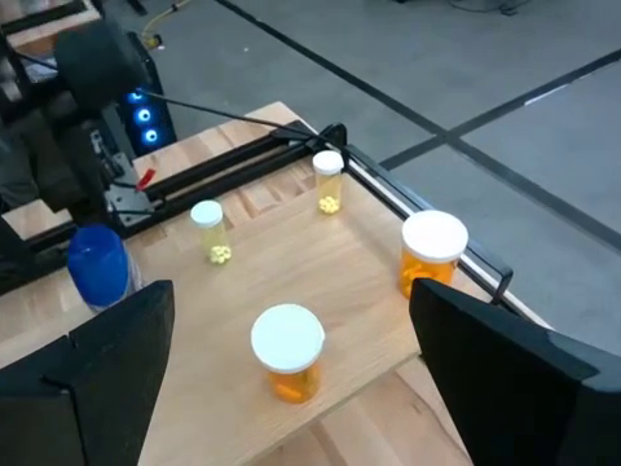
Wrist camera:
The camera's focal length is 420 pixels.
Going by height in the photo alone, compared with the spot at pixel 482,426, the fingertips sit higher.
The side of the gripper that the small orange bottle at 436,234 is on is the right.
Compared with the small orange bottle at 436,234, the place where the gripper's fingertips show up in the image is lower.
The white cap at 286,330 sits 16.1 cm from the gripper's fingertips.
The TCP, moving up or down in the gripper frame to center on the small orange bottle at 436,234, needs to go 5.3 cm down.
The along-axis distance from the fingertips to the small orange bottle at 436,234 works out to 18.4 cm.
